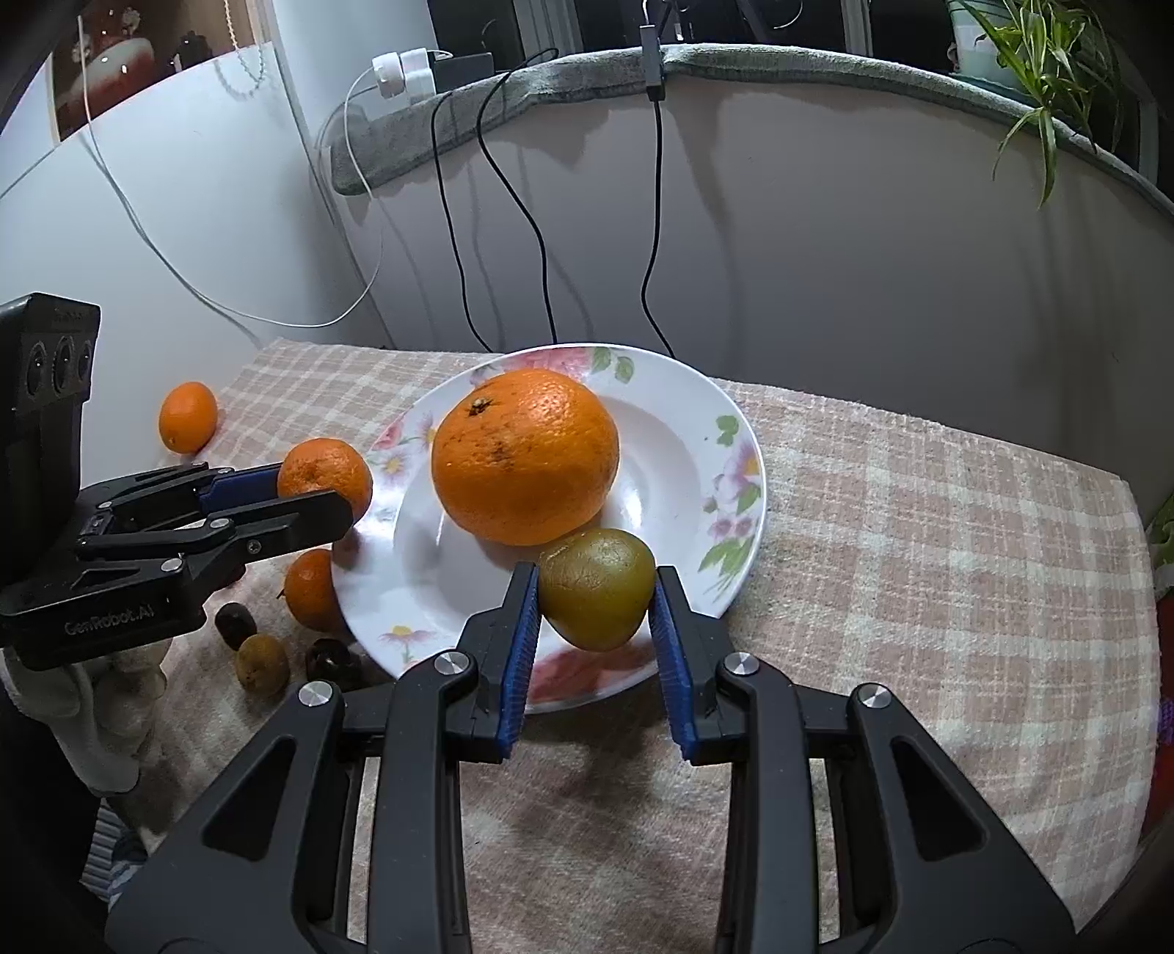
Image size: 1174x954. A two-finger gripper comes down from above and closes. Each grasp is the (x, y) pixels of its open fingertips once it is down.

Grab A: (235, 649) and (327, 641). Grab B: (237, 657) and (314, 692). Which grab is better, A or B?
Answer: B

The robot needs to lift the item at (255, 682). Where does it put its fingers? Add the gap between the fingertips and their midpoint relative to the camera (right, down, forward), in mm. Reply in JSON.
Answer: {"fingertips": [[255, 725], [286, 618]], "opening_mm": 57, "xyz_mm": [-149, 96, 154]}

